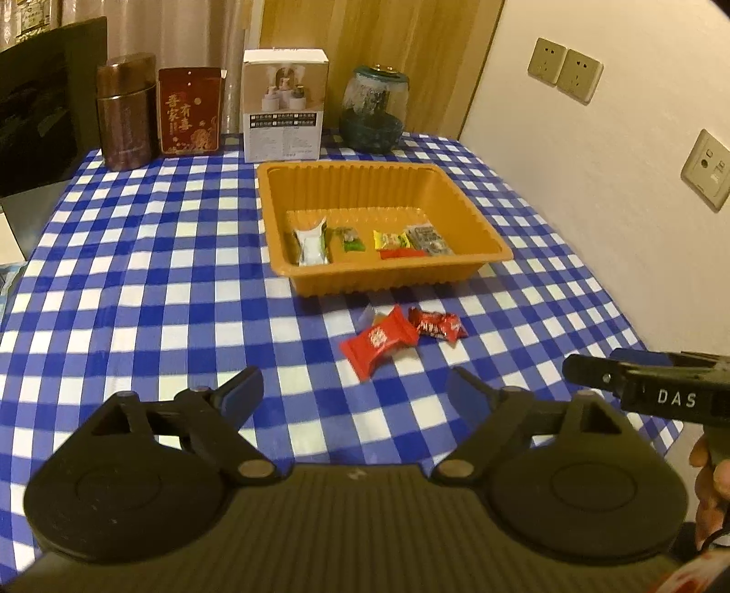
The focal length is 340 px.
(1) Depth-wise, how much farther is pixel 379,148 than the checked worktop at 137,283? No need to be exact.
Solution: approximately 29 centimeters
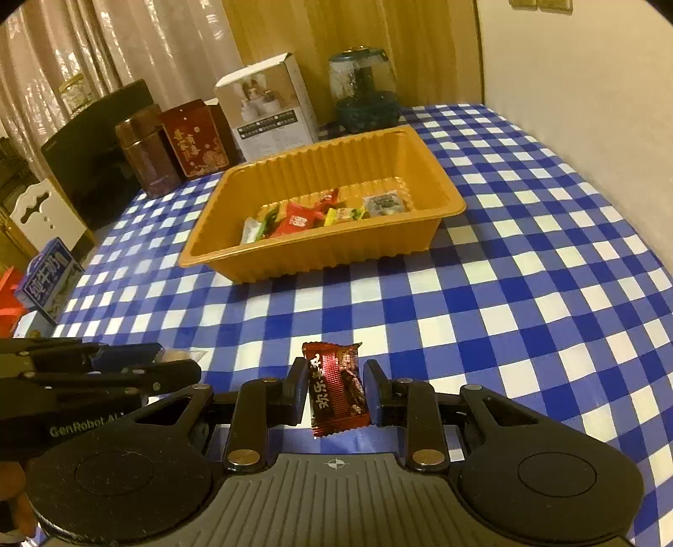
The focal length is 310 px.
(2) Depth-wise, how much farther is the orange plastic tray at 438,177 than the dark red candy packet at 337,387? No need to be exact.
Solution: approximately 15 centimeters
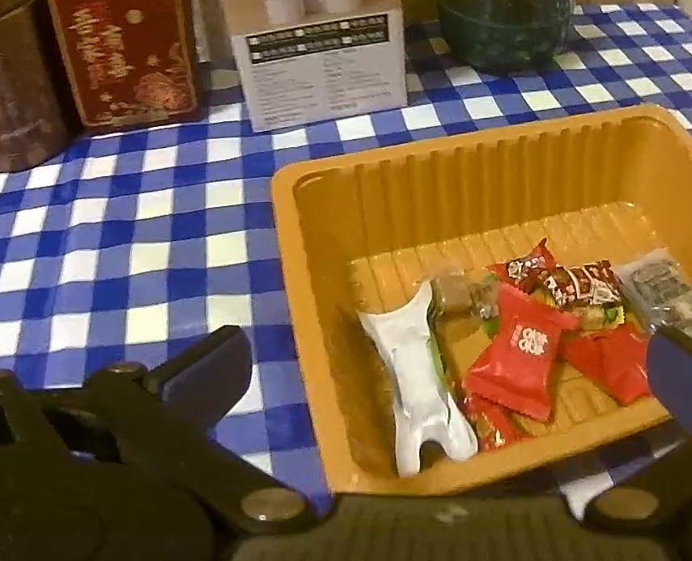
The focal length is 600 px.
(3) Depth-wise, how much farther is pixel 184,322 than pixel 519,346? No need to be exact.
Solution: approximately 6 centimeters
